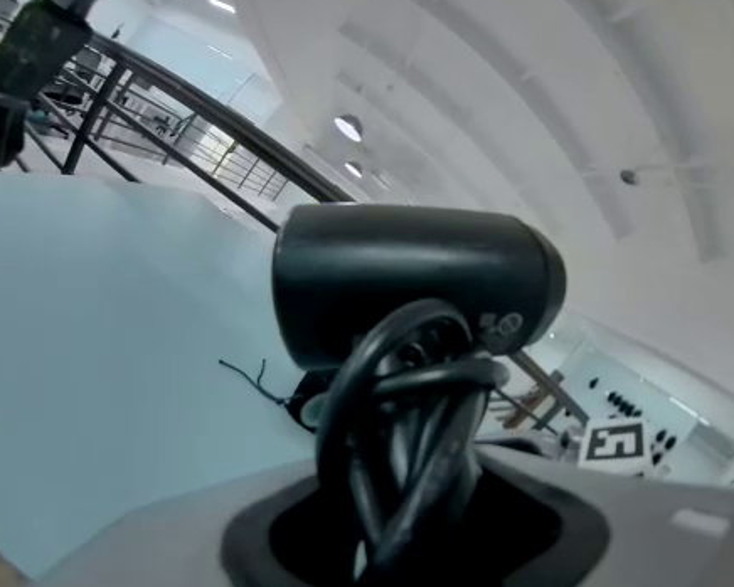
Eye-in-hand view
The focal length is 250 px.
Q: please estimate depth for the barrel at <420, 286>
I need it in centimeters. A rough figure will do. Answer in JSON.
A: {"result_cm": 10}
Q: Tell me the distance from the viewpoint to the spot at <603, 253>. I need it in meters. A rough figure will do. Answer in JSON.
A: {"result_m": 3.29}
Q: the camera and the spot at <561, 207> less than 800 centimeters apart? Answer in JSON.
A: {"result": true}
